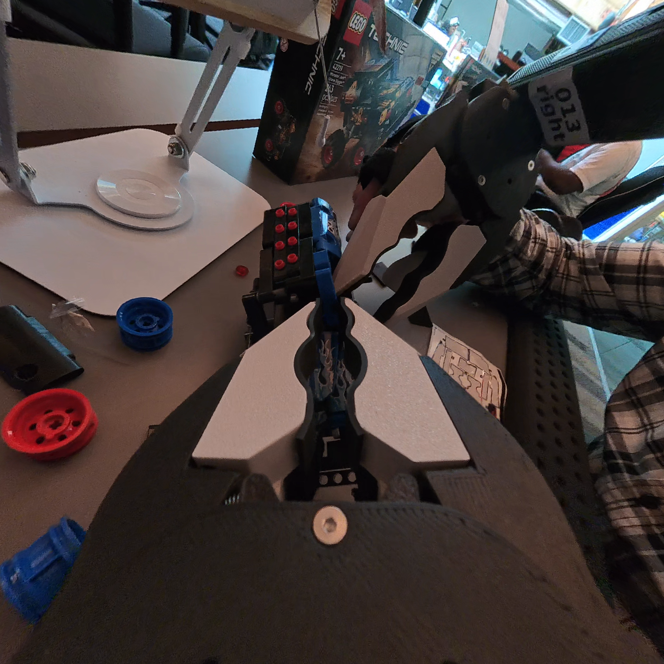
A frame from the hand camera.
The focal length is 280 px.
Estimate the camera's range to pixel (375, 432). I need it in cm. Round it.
7 cm.

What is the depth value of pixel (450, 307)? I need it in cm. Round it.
38 cm.

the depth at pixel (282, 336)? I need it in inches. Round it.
4 in.

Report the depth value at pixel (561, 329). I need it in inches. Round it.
18 in.

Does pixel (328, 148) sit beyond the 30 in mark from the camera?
No.

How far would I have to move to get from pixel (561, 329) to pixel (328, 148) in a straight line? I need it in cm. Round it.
45 cm.

